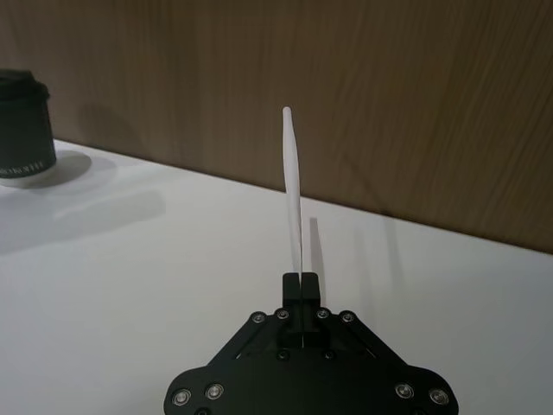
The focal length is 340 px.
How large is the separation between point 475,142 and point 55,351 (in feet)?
1.268

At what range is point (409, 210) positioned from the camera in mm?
389

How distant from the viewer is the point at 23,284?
268 millimetres

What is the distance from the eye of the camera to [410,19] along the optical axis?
27.8 centimetres

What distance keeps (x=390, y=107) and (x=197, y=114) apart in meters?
0.210

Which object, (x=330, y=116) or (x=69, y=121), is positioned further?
(x=69, y=121)

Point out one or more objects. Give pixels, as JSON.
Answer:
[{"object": "straw", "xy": [294, 191]}]

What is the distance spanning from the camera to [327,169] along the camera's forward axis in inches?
15.14

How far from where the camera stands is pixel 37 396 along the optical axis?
0.667ft

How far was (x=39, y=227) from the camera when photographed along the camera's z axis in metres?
0.320

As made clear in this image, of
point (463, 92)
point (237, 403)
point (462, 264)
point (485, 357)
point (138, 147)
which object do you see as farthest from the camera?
point (138, 147)

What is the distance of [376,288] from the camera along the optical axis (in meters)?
0.305

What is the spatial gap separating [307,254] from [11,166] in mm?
333

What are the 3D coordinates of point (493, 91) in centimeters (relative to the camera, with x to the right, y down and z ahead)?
(18.7, -10.1, 29.1)

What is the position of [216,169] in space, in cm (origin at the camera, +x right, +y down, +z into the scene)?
(-7.7, -4.7, 42.5)

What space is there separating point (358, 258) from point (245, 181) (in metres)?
0.171

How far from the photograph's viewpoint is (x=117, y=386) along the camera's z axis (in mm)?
218

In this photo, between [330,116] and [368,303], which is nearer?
[368,303]
